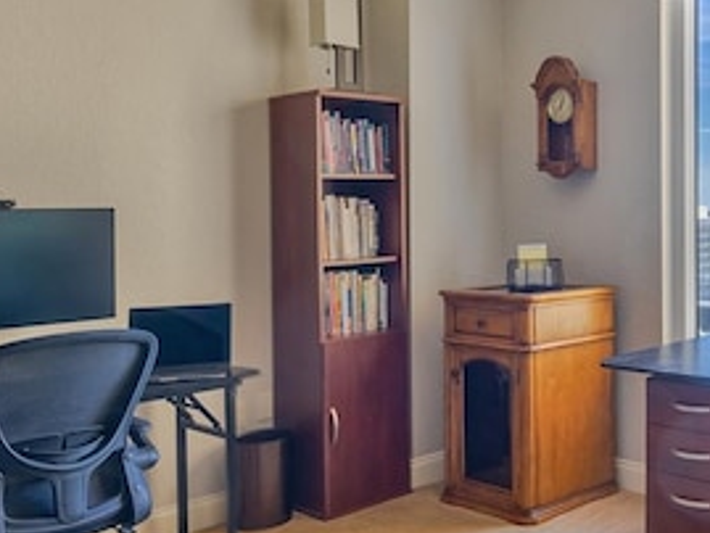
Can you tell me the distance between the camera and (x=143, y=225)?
3705 mm

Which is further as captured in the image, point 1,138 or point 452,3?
point 452,3

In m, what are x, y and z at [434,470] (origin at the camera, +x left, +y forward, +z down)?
(-0.39, 4.34, 0.97)

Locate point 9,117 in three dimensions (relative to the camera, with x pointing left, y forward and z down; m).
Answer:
(1.19, 3.39, -0.53)

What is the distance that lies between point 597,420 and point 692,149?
129 centimetres

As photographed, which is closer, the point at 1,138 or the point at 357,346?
the point at 1,138

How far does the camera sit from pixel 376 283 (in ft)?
13.4

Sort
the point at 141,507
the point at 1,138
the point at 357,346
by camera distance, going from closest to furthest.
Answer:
the point at 141,507, the point at 1,138, the point at 357,346

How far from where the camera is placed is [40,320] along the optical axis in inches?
128

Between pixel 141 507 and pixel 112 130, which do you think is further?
pixel 112 130

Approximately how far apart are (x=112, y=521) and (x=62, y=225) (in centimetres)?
104

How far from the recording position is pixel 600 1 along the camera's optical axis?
405 cm

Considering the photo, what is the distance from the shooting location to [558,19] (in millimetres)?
4244

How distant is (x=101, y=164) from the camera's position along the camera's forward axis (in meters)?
3.59

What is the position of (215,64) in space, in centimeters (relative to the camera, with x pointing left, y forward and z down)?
(57, 388, -85)

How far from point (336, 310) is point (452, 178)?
92 centimetres

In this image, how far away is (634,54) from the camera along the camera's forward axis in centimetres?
393

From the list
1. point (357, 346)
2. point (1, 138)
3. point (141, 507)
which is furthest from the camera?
point (357, 346)

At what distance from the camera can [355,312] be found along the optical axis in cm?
402

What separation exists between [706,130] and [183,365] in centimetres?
240

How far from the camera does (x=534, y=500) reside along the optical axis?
3693mm

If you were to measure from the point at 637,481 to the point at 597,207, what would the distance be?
126cm

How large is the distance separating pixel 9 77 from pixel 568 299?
2303 mm
